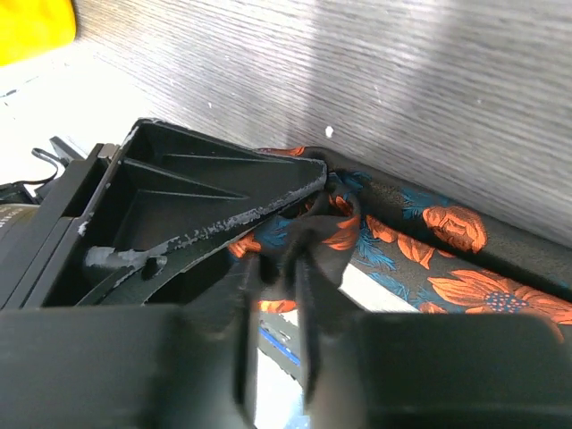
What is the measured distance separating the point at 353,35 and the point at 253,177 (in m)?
0.063

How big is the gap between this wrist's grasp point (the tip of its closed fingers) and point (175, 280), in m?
0.056

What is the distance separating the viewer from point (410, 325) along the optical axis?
0.111ft

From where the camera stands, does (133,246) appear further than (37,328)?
Yes

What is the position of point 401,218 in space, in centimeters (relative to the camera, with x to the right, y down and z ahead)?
(4.4, 0.2, 13.6)

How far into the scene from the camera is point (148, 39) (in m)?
0.196

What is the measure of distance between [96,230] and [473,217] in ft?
0.418

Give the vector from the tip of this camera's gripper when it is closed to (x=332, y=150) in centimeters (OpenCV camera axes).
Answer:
(2.2, -4.5, 0.1)

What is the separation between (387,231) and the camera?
0.141 metres

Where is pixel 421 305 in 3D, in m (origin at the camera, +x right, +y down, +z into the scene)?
(0.055, 0.037, 0.143)

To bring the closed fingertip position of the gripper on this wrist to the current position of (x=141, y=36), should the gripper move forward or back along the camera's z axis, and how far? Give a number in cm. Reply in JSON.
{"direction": "forward", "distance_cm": 4.9}

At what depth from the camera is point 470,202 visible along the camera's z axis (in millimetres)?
120

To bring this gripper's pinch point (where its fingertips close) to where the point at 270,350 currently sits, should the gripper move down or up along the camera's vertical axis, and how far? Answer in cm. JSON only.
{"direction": "down", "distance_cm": 12.3}

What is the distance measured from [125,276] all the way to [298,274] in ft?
0.175

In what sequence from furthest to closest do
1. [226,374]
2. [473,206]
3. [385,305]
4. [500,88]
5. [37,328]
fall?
[385,305]
[473,206]
[500,88]
[226,374]
[37,328]

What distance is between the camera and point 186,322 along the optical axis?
0.038 metres

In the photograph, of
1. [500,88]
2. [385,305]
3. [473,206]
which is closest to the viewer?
[500,88]

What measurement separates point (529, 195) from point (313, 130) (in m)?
0.083

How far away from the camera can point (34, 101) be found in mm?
451

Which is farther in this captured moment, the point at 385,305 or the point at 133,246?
the point at 385,305

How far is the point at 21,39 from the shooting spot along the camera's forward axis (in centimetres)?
21.9

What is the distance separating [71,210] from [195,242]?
4.8cm

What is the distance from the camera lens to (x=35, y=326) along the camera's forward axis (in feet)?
0.110

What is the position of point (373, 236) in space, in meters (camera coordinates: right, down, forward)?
(0.036, 0.009, 0.145)

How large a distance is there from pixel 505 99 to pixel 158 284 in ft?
0.399

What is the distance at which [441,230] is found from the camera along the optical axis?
125 mm

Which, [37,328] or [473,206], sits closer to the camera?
[37,328]
